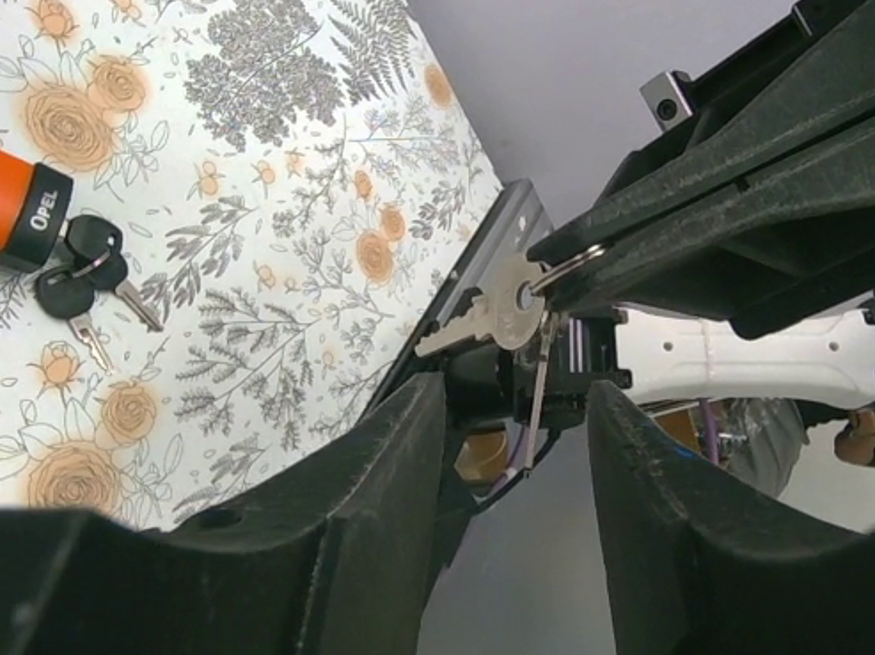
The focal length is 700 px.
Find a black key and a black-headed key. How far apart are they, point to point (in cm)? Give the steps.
Black key: pixel (94, 238), depth: about 31.7 cm
Black-headed key: pixel (66, 297), depth: about 31.2 cm
Gap across the image: about 2.9 cm
Depth gap = 31.7 - 31.2 = 0.5 cm
Straight-line distance = sqrt(gap across the image^2 + depth gap^2) = sqrt(2.9^2 + 0.5^2) = 2.9 cm
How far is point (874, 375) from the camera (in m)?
0.482
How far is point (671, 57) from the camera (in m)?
0.644
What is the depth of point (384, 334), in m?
0.511
